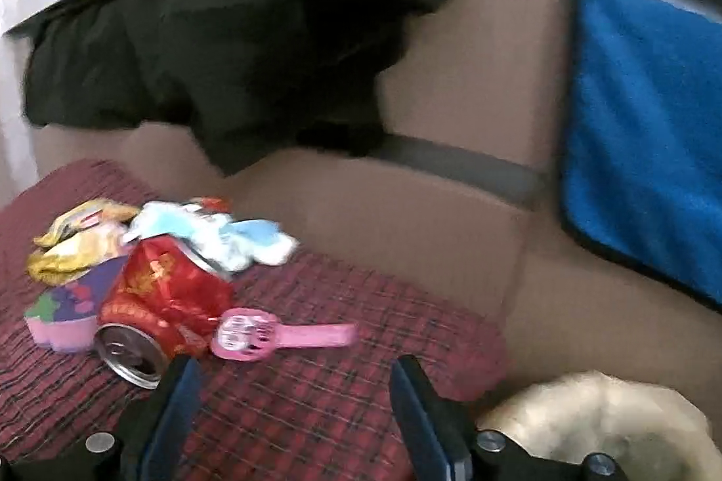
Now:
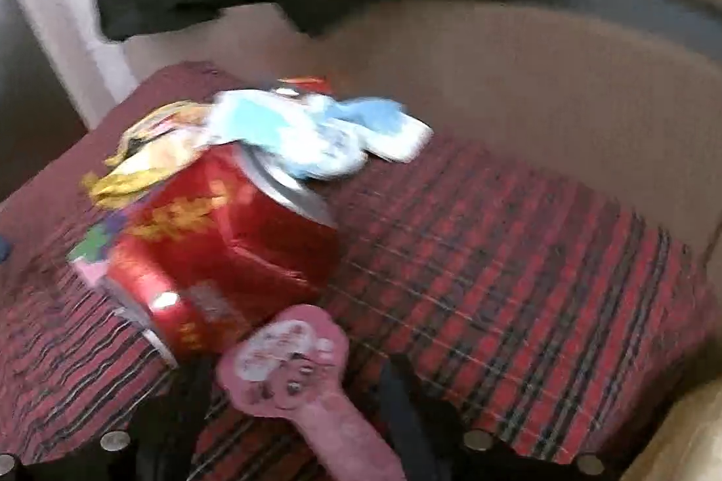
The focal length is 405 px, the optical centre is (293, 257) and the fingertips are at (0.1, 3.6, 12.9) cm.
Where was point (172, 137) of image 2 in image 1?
[98, 230]
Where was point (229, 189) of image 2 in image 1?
[167, 267]
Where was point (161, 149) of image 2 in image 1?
[89, 239]
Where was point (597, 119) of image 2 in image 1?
[416, 237]
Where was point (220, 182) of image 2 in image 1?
[158, 262]
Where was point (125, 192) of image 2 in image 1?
[62, 270]
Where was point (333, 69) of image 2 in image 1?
[231, 193]
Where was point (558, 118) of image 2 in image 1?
[388, 237]
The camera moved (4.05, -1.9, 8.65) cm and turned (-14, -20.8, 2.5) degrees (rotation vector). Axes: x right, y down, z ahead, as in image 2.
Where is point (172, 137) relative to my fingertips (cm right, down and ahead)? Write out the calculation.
In image 1: (98, 230)
Lens distortion: too large to triangulate
Estimated depth ≈ 29.2 cm
Right of the camera ≈ -9.3 cm
Down from the camera ≈ -9.3 cm
Offset = (right, down, depth) - fingertips = (-9.3, -9.3, 29.2) - (0.1, 3.6, 12.9) = (-9.4, -12.9, 16.3) cm
Between the fingers? no
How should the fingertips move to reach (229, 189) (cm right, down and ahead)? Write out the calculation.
In image 1: (167, 267)
Lens distortion: small
Corrected for the turn = (167, 267) rotated by (14, 20.8, -2.5) degrees = (316, 170)
Disparity in x = 316 - 229 = 87 px
Pixels from centre = 316 - 293 = 23 px
Depth = (focal length × move right - pixels from centre × move ahead) / disparity = (405 × 4.05 - 23 × 8.65) / 87 = (1640.25 - 198.95) / 87 = 1441.3 / 87 = 16.6 cm
Right of the camera = (x - centre x) × depth / focal length = (229 - 293) × 16.6 / 405 = -2.6 cm
Down from the camera = (y - centre y) × depth / focal length = (189 - 257) × 16.6 / 405 = -2.8 cm
Offset = (right, down, depth) - fingertips = (-2.6, -2.8, 16.6) - (0.1, 3.6, 12.9) = (-2.7, -6.4, 3.7) cm
Between the fingers? no
